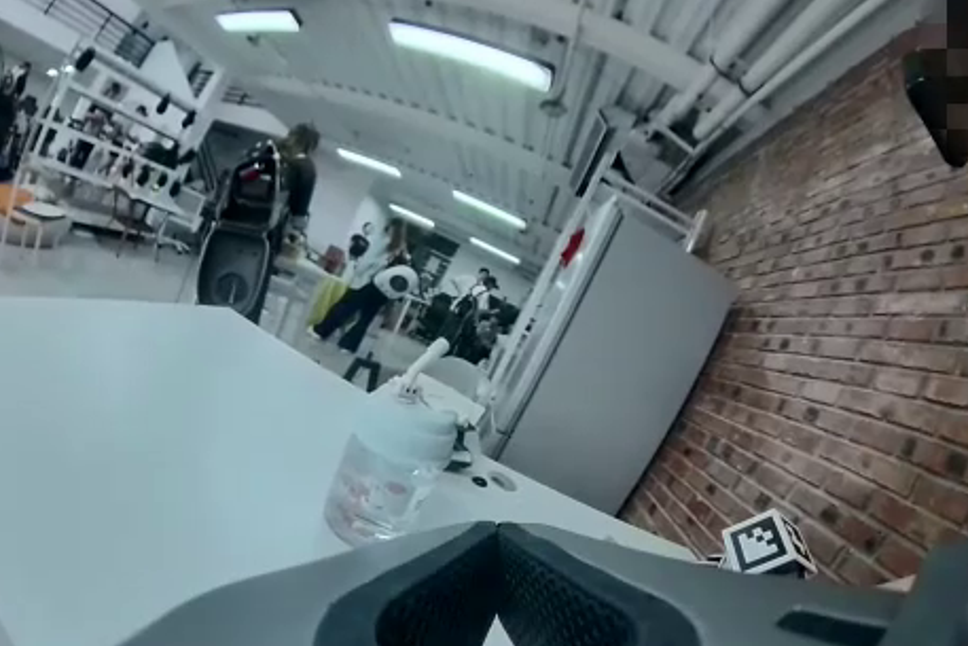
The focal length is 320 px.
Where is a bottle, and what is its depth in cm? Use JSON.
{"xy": [399, 447], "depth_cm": 24.4}
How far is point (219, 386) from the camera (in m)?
0.363
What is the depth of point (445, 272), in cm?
461.9
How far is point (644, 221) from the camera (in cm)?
154.0
